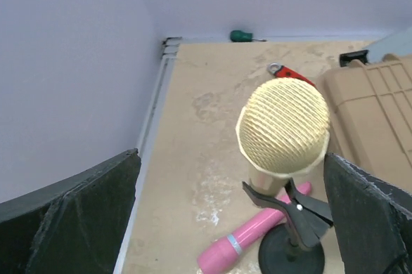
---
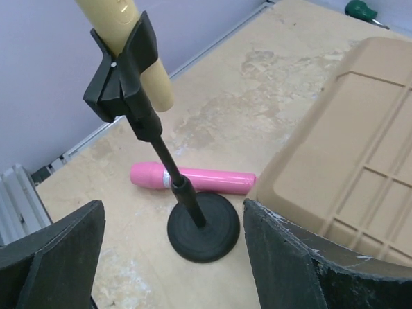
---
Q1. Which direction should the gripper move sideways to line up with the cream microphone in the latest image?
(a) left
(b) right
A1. (a) left

